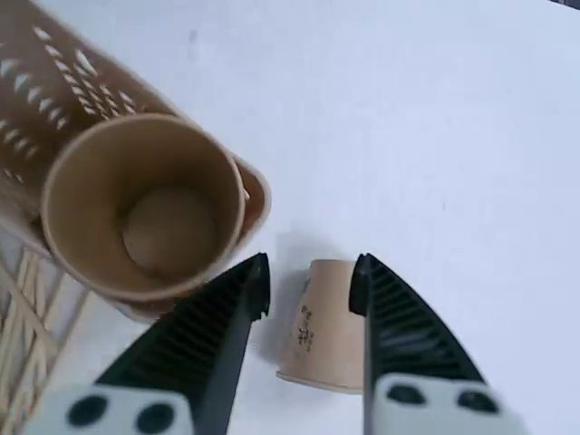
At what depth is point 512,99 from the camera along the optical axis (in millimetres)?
394

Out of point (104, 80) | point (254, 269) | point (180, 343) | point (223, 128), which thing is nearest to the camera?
point (180, 343)

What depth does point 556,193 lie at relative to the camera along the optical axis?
1.283 ft

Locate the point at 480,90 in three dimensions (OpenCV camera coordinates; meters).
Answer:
(0.173, -0.121, 0.388)

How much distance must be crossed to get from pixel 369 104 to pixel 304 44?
0.077 meters

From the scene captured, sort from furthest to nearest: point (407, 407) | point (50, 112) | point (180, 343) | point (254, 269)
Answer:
1. point (50, 112)
2. point (254, 269)
3. point (180, 343)
4. point (407, 407)

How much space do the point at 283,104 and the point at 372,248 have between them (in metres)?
0.144

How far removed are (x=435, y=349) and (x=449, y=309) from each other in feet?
0.933

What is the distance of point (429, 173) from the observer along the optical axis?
366 millimetres

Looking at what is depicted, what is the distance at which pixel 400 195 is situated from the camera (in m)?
0.358

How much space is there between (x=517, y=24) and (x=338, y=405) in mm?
396

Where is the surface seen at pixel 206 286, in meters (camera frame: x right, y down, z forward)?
(-0.027, 0.020, 0.119)

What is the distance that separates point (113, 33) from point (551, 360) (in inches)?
18.43

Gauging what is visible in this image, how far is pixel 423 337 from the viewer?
0.316 feet

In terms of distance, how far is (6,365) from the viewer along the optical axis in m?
0.271

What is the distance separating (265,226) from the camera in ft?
1.082

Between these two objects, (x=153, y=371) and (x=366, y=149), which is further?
(x=366, y=149)

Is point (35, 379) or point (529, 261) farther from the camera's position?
point (529, 261)

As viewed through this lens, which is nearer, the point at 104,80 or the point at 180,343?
the point at 180,343

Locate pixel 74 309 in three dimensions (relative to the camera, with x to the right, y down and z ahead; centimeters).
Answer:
(-15.8, 6.5, 29.1)

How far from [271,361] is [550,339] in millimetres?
255

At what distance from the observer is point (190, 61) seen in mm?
337

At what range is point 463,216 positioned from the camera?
368 mm
